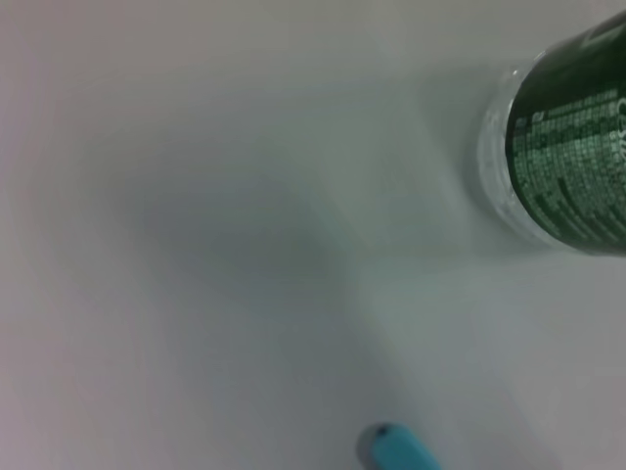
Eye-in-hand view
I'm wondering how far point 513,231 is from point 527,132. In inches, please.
1.9
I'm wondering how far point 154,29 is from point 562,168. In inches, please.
4.6
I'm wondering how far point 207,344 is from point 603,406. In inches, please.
5.0
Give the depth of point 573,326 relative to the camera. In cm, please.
19.0
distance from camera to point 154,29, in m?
0.174
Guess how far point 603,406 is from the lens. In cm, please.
19.2
